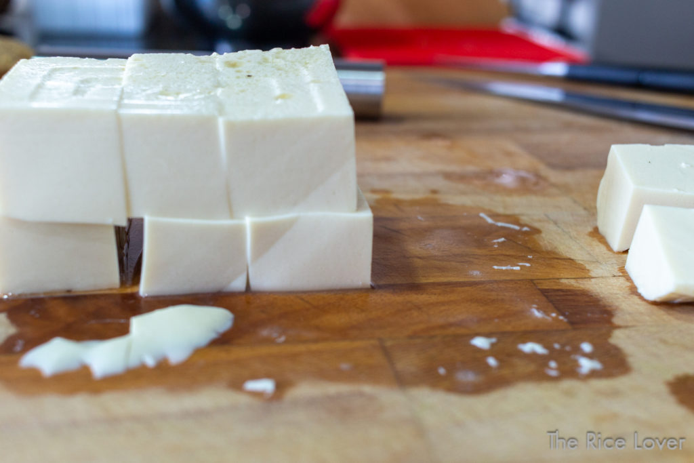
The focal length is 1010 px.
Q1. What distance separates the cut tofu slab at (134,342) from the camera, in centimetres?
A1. 22.3 centimetres

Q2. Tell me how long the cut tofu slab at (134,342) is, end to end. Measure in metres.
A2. 0.048 metres

